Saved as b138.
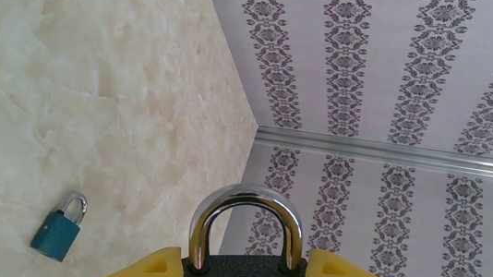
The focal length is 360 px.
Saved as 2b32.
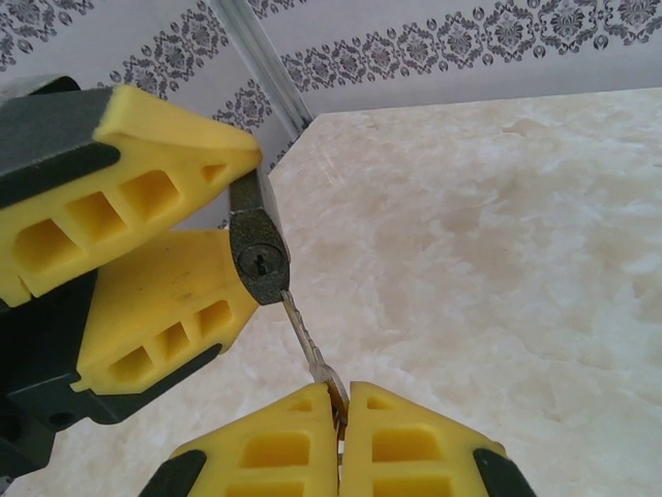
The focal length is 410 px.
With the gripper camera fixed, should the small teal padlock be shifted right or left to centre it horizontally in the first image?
right
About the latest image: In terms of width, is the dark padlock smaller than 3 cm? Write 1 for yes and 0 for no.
1
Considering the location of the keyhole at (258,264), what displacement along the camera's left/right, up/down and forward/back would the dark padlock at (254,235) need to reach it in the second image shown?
0.0 cm right / 0.7 cm down / 0.5 cm forward
